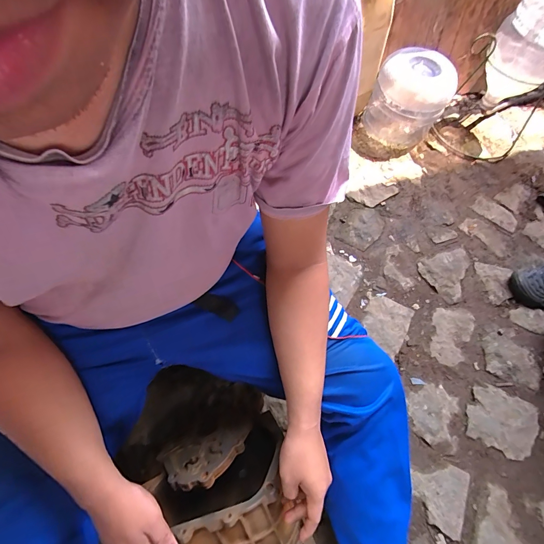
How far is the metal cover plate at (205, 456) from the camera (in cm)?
58.2
